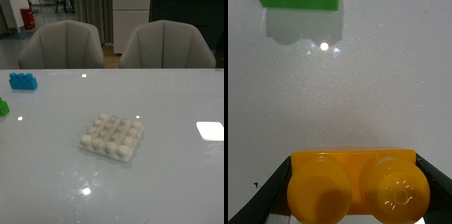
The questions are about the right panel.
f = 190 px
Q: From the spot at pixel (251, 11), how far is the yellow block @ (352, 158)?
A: 0.160m
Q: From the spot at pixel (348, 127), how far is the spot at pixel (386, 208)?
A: 0.087m
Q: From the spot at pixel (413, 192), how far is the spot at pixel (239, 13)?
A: 0.190m
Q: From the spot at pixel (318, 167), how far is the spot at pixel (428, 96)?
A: 0.125m
